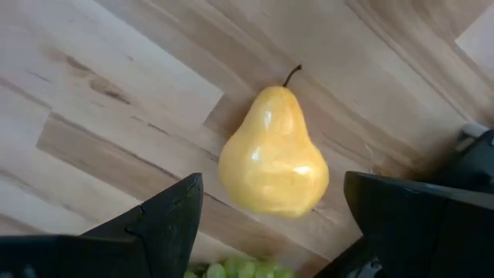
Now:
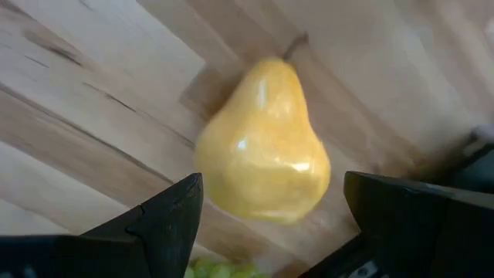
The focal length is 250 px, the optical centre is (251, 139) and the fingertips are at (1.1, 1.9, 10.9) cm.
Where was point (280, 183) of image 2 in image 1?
[285, 185]
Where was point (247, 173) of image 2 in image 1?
[259, 178]
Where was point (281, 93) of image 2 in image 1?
[283, 112]
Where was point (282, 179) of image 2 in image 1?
[287, 181]
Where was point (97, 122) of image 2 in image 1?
[141, 146]
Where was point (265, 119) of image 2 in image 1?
[271, 134]
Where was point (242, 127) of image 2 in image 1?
[254, 141]
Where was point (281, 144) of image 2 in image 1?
[285, 153]
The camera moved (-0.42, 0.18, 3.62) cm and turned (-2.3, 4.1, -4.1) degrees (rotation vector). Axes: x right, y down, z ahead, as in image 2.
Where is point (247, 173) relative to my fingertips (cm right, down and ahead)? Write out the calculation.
Match in image 1: (259, 178)
Lens distortion: small
Without the rotation = (259, 178) rotated by (2.3, -4.1, 4.1) degrees = (239, 168)
Parallax in x = 239 - 247 = -8 px, too small to triangulate
Depth ≈ 11.0 cm
Right of the camera = (x - centre x) * depth / focal length = (247 - 251) * 11.0 / 250 = -0.2 cm
Down from the camera = (y - centre y) * depth / focal length = (173 - 139) * 11.0 / 250 = 1.5 cm
From the fingertips = (right, down, depth) - fingertips = (-0.2, 1.5, 11.0) - (1.1, 1.9, 10.9) = (-1.3, -0.4, 0.1) cm
Is that point where the fingertips would close? yes
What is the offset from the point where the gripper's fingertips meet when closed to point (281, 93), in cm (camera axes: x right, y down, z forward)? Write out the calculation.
Match in image 1: (283, 112)
Lens distortion: small
Without the rotation = (283, 112) rotated by (2.3, -4.1, 4.1) degrees = (267, 104)
Parallax in x = 267 - 281 = -14 px
Pixels from centre = 267 - 251 = 16 px
Depth = (focal length * move right - pixels from centre * move ahead) / parallax = (250 * (-0.42) - 16 * 3.62) / (-14) = (-105 - 57.92) / (-14) = -162.92 / (-14) = 11.6 cm
Right of the camera = (x - centre x) * depth / focal length = (281 - 251) * 11.6 / 250 = 1.4 cm
Down from the camera = (y - centre y) * depth / focal length = (93 - 139) * 11.6 / 250 = -2.1 cm
From the fingertips = (right, down, depth) - fingertips = (1.4, -2.1, 11.6) - (1.1, 1.9, 10.9) = (0.3, -4.0, 0.7) cm
Is that point where the fingertips would close? no
